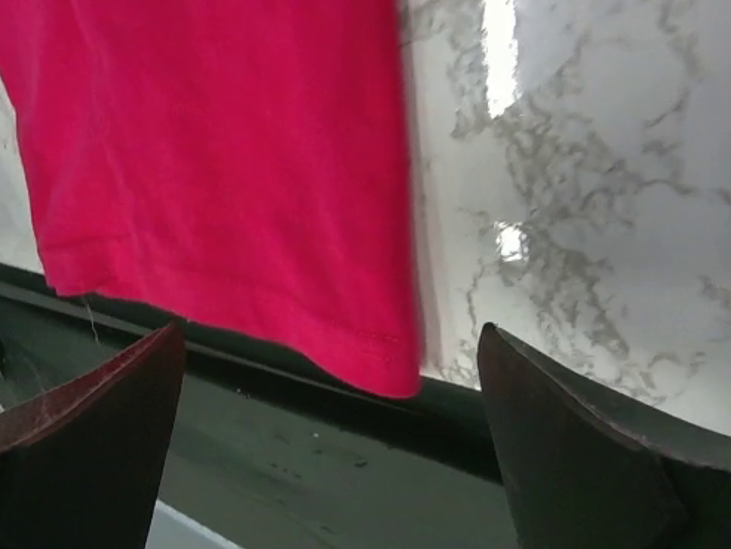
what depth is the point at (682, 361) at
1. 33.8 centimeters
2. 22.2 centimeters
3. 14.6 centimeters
3
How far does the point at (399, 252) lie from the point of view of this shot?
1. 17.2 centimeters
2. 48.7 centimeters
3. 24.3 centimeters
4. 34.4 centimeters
1
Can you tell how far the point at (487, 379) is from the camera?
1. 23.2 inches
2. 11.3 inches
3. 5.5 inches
3
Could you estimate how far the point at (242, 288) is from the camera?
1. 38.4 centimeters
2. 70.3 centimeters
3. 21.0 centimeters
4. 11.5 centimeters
3
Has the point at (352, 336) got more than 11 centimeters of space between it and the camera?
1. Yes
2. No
1
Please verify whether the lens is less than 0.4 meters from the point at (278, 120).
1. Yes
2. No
1
